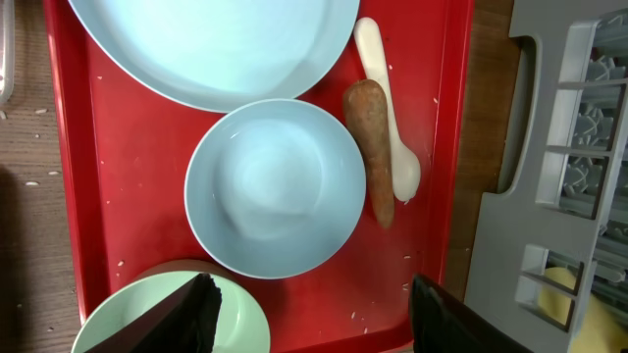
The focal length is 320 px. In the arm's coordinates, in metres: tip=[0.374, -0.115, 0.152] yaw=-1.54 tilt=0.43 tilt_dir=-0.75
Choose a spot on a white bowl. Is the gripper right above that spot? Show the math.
White bowl: pixel (275, 186)
Spot straight below the gripper: (249, 190)
Error right in the picture ≈ 0.020 m
Error up in the picture ≈ 0.001 m
Picture right, in the arm's axes = (cos(yaw), sin(yaw)) = (cos(-1.54), sin(-1.54)) = (0.031, -1.000)
Picture up, in the arm's axes = (-sin(yaw), cos(yaw)) = (1.000, 0.031)
Move = error right × picture right + error up × picture up = 0.020 × (0.031, -1.000) + 0.001 × (1.000, 0.031) = (0.002, -0.020) m
Goal = tip + move = (0.374, -0.115) + (0.002, -0.020) = (0.376, -0.135) m
Length of the move = √(0.002² + (-0.020)²) = 0.02010 m
Lined up (within 0.02 m)? 0.02010 ≥ 0.02, so no
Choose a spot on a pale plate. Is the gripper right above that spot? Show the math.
Pale plate: pixel (211, 49)
Spot straight below the gripper: (249, 190)
Error right in the picture ≈ -0.025 m
Error up in the picture ≈ 0.101 m
Picture right, in the arm's axes = (cos(yaw), sin(yaw)) = (cos(-1.54), sin(-1.54)) = (0.031, -1.000)
Picture up, in the arm's axes = (-sin(yaw), cos(yaw)) = (1.000, 0.031)
Move = error right × picture right + error up × picture up = -0.025 × (0.031, -1.000) + 0.101 × (1.000, 0.031) = (0.100, 0.028) m
Goal = tip + move = (0.374, -0.115) + (0.100, 0.028) = (0.474, -0.087) m
Length of the move = √(0.100² + 0.028²) = 0.104 m
Lined up (within 0.02 m)? 0.104 ≥ 0.02, so no
